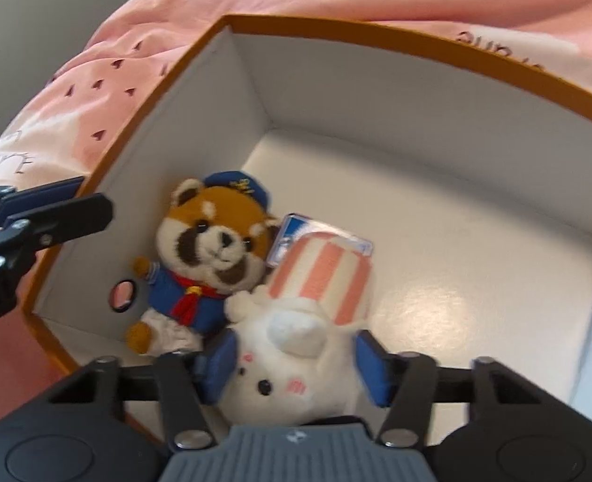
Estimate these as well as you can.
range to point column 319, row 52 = 8in
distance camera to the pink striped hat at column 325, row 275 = 5in
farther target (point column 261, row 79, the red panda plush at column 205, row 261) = Point column 261, row 79
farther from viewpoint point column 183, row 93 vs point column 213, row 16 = Point column 213, row 16
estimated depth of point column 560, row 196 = 7in
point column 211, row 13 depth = 14in
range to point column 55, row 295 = 6in
